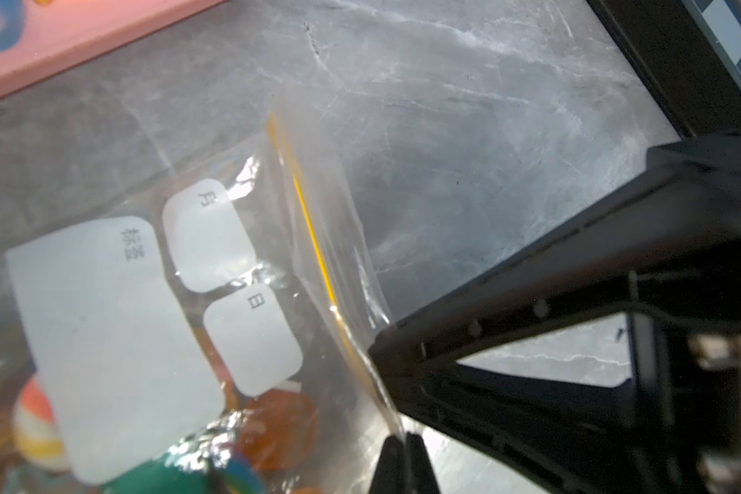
### how far away is the ziploc bag from the camera in this shot
roughly 8.6 centimeters

### Can you tell how far the white label at (x=126, y=375) is from the camera?
roughly 8.8 centimeters

### What is the longest dimension of the white label at (x=126, y=375)?
roughly 5.8 centimeters

